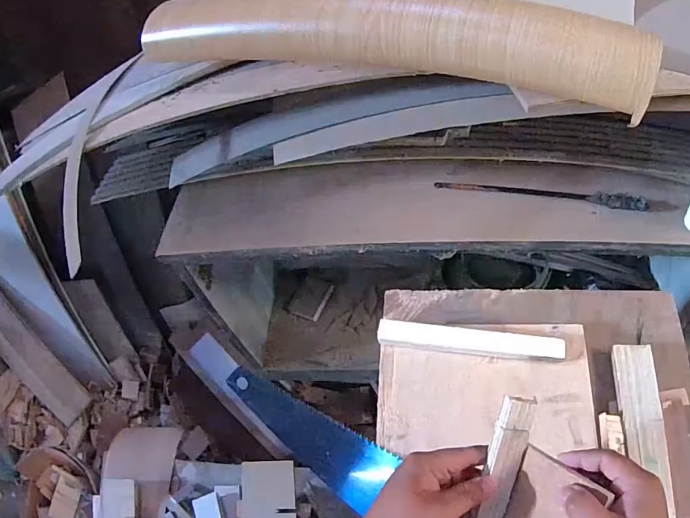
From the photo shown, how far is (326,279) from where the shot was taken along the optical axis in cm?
114.1

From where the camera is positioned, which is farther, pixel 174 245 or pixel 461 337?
pixel 174 245

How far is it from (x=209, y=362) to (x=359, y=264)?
0.69 m

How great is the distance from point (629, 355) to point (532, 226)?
225mm

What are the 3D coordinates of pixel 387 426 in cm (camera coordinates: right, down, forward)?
(4.2, 18.2, 48.1)

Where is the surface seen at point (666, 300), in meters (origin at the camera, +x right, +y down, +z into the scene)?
(0.431, 0.048, 0.511)

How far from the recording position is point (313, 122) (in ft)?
1.59

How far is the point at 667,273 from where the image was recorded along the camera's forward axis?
827 mm

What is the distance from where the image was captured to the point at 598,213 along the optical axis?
0.58 metres

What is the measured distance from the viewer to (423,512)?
30.8cm

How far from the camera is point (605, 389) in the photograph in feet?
1.52

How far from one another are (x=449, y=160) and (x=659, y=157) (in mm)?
339

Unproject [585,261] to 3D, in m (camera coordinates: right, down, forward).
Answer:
(0.514, -0.003, 0.898)

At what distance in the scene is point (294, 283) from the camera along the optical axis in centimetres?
115.5

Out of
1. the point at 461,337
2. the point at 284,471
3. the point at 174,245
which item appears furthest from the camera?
the point at 284,471

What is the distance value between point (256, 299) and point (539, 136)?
0.71 meters

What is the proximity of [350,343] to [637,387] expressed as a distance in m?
0.71

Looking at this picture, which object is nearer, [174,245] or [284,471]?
[174,245]

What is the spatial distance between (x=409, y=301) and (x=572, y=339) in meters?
0.21

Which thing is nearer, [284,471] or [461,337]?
[461,337]

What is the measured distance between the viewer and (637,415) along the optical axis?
41.7 cm

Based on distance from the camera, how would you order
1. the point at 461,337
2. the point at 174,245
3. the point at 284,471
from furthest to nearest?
the point at 284,471 → the point at 174,245 → the point at 461,337

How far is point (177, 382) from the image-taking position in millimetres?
1525
